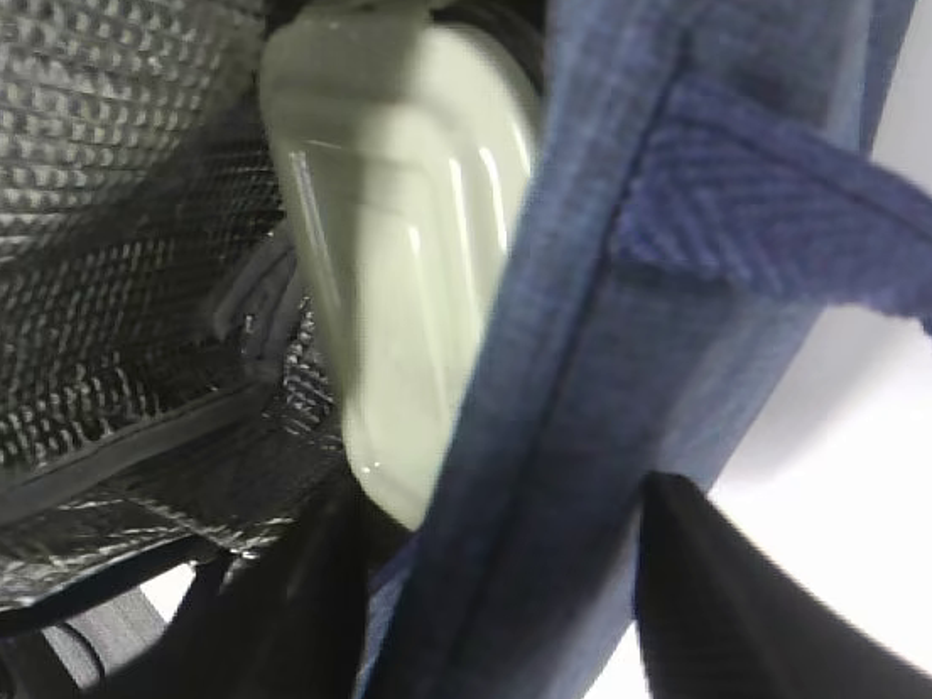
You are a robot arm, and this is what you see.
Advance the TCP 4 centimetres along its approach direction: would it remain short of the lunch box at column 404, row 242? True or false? True
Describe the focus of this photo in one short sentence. The photo is somewhat blurry, especially around the dark gripper fingers.
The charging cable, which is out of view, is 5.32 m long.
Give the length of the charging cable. The charging cable is 5.32 m long.
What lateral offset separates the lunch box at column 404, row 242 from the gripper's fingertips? Left by 1.8 centimetres
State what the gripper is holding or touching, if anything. The gripper's dark fingers appear to be around the edge of a blue fabric bag.
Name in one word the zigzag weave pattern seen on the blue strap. Herringbone
